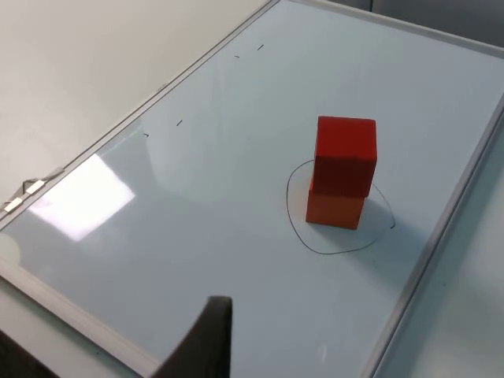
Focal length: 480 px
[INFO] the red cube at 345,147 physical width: 2 inches.
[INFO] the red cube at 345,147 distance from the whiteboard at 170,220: 8 inches.
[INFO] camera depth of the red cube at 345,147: 16 inches.
